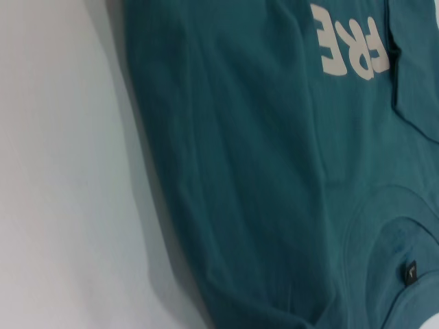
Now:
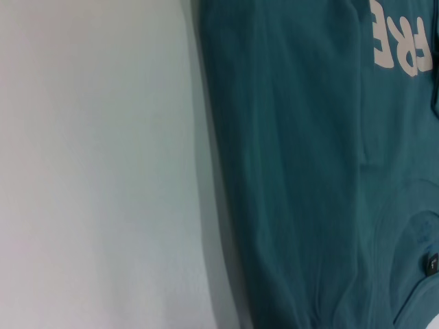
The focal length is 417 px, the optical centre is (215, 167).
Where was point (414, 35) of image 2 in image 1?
[366, 37]
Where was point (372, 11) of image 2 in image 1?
[316, 19]
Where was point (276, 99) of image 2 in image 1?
[217, 128]
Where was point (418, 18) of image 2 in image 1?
[369, 17]
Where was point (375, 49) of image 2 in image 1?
[324, 57]
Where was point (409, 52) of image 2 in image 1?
[362, 55]
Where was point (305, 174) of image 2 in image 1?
[258, 204]
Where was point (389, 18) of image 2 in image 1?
[337, 22]
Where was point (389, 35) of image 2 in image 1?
[339, 41]
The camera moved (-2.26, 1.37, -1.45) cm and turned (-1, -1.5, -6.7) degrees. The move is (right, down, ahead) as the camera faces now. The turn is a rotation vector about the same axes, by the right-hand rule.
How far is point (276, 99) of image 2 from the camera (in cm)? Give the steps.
Same point in image 1: (217, 128)
Lens distortion: small
Without the rotation = (217, 128) rotated by (1, 1.5, 6.7) degrees = (233, 122)
Disparity in x = 233 − 276 = -43 px
Pixels from centre = 233 − 215 = 18 px
Depth = (focal length × move right − pixels from centre × move ahead) ÷ disparity = (417 × (-2.26) − 18 × (-1.45)) ÷ (-43) = (-942.42 − (-26.1)) ÷ (-43) = -916.32 ÷ (-43) = 21.3 cm
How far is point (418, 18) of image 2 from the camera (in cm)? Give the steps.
Same point in image 1: (369, 17)
Lens distortion: small
Without the rotation = (369, 17) rotated by (1, 1.5, 6.7) degrees = (400, 27)
Disparity in x = 400 − 418 = -18 px
Pixels from centre = 400 − 215 = 185 px
Depth = (focal length × move right − pixels from centre × move ahead) ÷ disparity = (417 × (-2.26) − 185 × (-1.45)) ÷ (-18) = (-942.42 − (-268.25)) ÷ (-18) = -674.17 ÷ (-18) = 37.5 cm
